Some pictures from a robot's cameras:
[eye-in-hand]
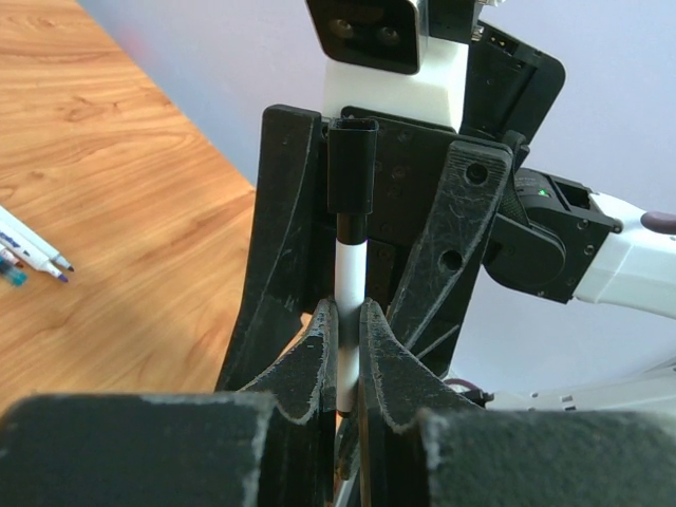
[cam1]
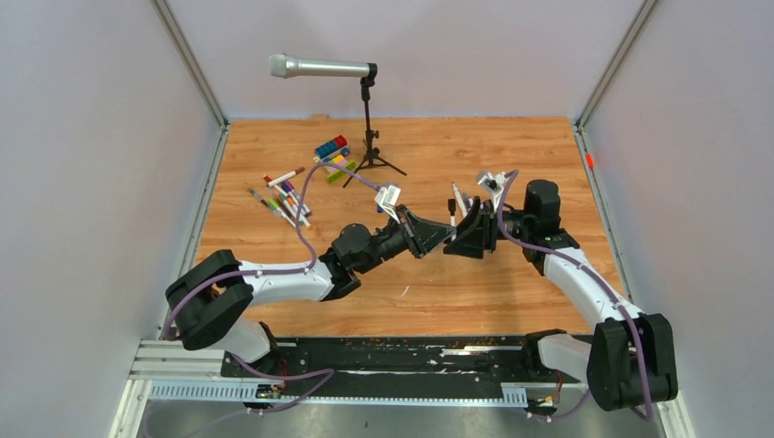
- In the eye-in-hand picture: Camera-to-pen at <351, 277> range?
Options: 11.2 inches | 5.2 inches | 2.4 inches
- 5.2 inches
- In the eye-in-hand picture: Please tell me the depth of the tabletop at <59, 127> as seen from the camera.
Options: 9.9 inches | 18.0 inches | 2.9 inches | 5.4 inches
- 18.0 inches
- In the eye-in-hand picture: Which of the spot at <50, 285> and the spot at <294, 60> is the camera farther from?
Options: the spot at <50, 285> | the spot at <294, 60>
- the spot at <294, 60>
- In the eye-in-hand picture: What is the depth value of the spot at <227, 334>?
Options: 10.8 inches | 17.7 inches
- 17.7 inches
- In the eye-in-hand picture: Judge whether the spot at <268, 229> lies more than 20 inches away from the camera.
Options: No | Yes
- No
